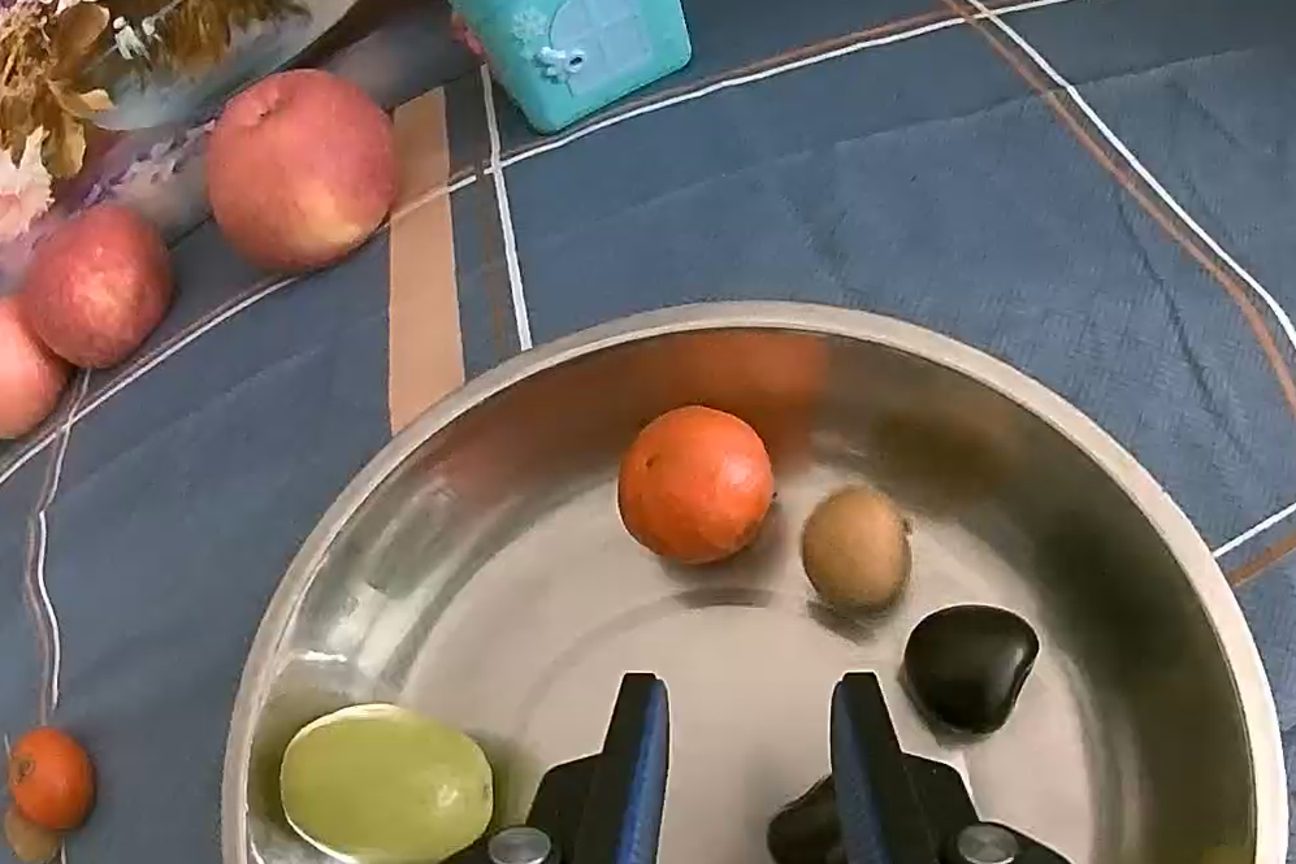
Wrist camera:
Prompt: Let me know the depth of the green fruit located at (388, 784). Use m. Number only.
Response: 0.151

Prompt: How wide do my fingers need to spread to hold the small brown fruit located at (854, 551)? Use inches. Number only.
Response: 1.0

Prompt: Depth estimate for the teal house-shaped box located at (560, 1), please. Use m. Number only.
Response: 0.228

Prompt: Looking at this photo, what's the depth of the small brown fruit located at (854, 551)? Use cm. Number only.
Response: 16.9

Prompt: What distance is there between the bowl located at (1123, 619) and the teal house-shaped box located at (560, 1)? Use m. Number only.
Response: 0.250

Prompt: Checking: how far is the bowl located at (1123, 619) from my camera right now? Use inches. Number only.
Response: 6.1

